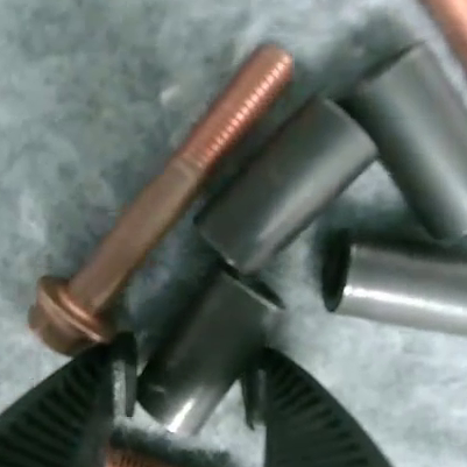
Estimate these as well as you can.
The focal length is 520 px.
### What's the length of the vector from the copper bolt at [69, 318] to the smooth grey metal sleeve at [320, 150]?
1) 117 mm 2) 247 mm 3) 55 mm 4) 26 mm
3)

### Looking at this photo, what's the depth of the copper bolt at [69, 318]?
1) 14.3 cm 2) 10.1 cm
2)

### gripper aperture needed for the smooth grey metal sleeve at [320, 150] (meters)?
0.014 m.

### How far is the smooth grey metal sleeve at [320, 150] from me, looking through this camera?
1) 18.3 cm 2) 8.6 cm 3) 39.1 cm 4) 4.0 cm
2)

